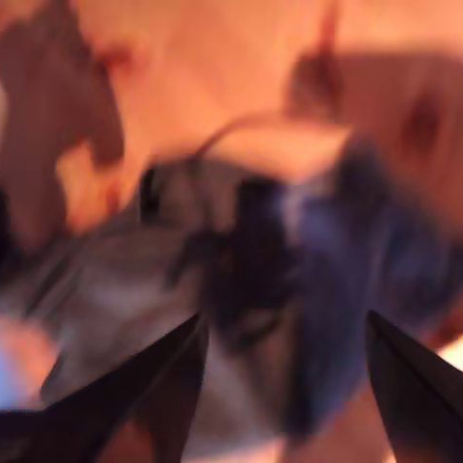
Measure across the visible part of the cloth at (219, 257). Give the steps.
Physical span ≈ 17.3 cm
Opposite edges: (155, 169), (332, 414)
Span in pixels = √((332 − 155)² + (414 − 169)²) = 302 px
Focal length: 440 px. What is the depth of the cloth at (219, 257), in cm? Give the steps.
Depth = focal length × physical span ÷ span in pixels = 440 × 17.3 ÷ 302 = 25.2 cm
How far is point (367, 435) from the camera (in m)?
0.23
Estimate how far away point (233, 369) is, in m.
0.26
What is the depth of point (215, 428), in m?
0.26
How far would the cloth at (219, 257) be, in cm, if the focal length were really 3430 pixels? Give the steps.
Depth = focal length × physical span ÷ span in pixels = 3430 × 17.3 ÷ 302 = 196.5 cm
